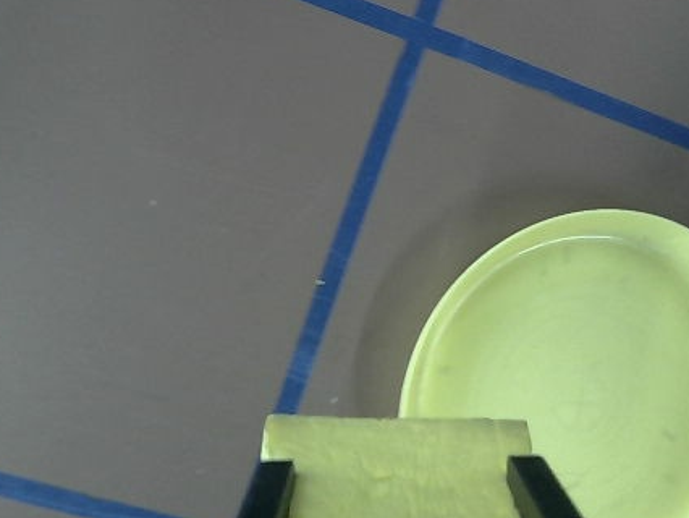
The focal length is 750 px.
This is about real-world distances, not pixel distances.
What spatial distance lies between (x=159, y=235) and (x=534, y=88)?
7.11 inches

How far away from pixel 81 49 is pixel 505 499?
0.248m

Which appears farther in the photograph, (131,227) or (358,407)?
(358,407)

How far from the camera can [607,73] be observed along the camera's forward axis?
13.56 inches

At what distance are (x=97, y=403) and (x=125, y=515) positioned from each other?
0.165 ft

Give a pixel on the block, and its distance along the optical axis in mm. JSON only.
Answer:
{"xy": [395, 510], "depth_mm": 144}

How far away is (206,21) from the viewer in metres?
0.311

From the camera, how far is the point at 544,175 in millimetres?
344

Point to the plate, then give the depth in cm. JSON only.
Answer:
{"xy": [597, 376], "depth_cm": 35.6}

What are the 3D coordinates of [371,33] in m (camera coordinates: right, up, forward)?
(0.012, 0.099, 0.324)

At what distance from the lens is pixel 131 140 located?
1.020 feet

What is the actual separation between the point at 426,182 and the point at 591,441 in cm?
14.7

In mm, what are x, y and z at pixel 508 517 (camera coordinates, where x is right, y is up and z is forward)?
(31, -49, 144)

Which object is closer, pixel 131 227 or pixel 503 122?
pixel 131 227

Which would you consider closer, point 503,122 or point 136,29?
point 136,29

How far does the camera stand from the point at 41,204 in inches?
12.11

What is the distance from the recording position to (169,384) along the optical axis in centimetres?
32.4

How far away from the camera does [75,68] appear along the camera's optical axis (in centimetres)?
30.4

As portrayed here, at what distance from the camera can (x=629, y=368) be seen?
0.358 meters
